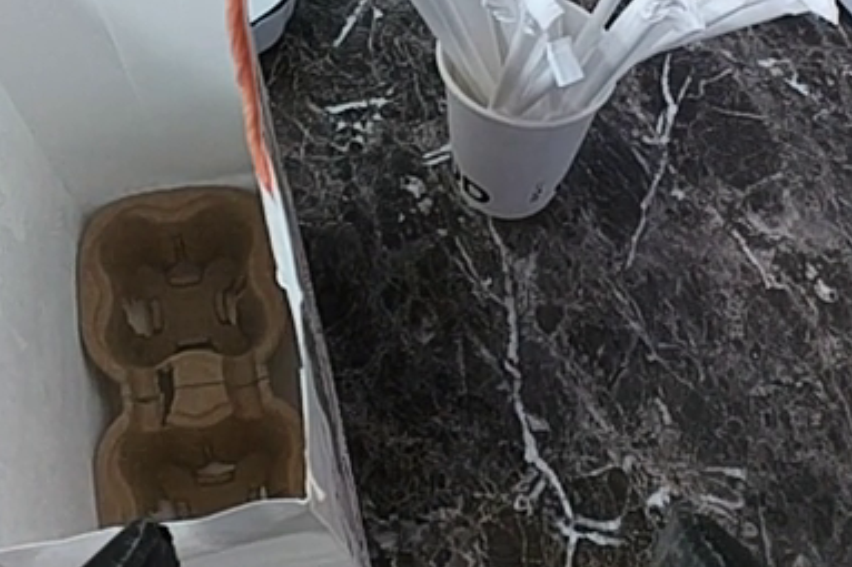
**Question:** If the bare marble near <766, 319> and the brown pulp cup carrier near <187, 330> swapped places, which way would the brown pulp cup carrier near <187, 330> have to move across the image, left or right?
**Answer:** Right.

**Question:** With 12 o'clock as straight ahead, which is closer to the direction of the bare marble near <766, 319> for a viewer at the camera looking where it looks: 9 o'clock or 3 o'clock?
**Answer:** 3 o'clock.

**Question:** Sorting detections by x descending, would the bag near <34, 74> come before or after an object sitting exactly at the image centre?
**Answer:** After.

